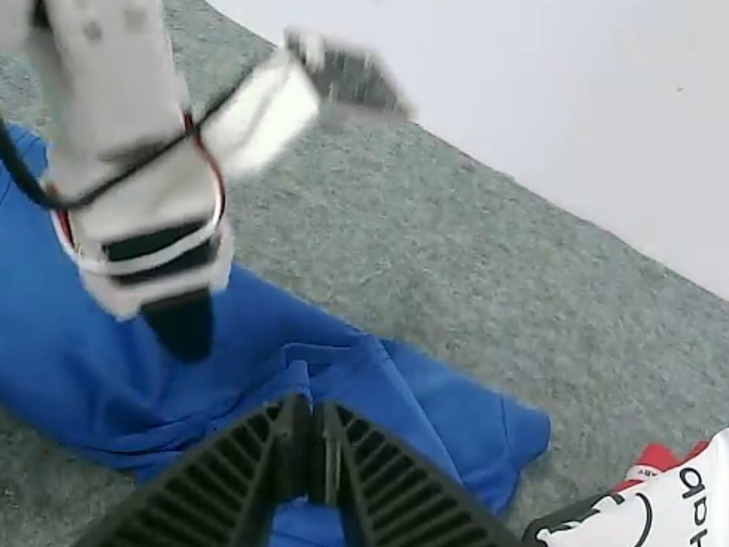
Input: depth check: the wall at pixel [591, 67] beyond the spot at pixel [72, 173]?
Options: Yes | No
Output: Yes
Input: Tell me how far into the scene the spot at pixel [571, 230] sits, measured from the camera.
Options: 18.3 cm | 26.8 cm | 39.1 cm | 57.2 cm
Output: 57.2 cm
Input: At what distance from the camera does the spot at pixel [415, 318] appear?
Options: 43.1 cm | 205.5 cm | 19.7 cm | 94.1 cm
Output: 43.1 cm
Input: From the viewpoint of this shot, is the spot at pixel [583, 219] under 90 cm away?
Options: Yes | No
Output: Yes
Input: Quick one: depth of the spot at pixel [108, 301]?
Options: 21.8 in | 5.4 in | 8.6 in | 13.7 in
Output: 8.6 in
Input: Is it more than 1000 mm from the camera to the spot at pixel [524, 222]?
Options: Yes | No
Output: No
